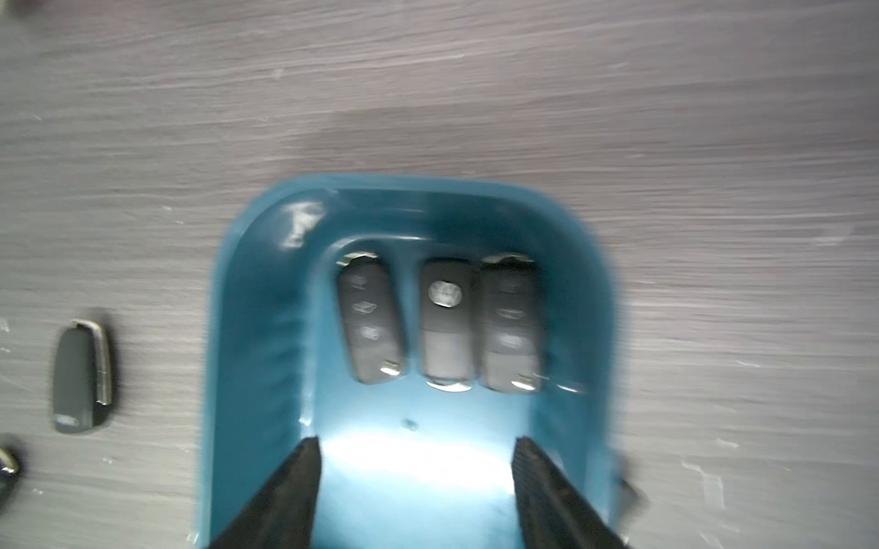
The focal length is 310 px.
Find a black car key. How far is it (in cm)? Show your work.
Location: (367, 304)
Endpoints: (343, 325), (399, 313)
Apparent span = sqrt((399 - 343)**2 + (325 - 313)**2) = 57 px
Real span ~ 3.0 cm
Distance from the camera = focal length * real span / apparent span = 310 * 3.0 / 57 = 16.3 cm
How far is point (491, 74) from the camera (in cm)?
17.7
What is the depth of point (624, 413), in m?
0.173
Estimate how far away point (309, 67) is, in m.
0.194
